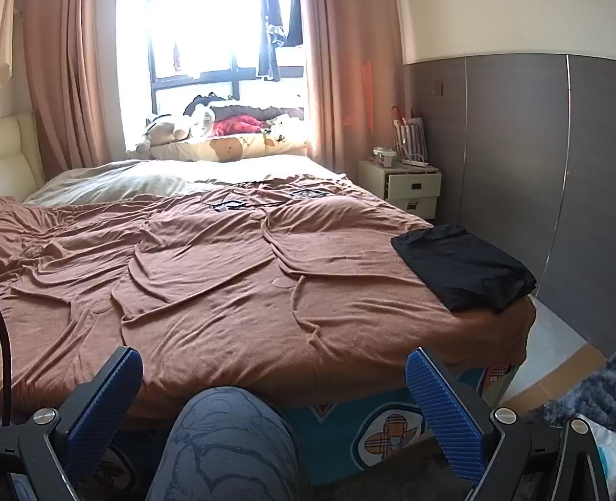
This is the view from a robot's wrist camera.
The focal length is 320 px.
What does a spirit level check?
It checks whether a surface is level or plumb.
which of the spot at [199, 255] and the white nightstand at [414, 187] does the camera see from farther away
My answer is the white nightstand at [414, 187].
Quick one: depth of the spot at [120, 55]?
That's 54.4 inches.
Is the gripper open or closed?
Open.
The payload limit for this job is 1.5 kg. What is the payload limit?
1.5 kg.
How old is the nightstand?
Can't tell from the photo.
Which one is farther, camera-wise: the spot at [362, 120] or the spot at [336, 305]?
It would be the spot at [362, 120].
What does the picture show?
A bedroom with a bed under a wrinkled brown cover, a folded black cloth on its corner, a nightstand, and a bright window with curtains, seen past gripper jaws.
